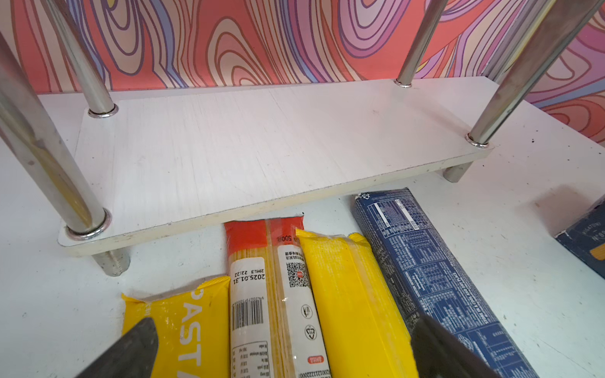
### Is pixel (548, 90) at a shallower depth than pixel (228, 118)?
no

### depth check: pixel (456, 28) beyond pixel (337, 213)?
yes

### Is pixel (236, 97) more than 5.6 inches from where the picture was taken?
yes

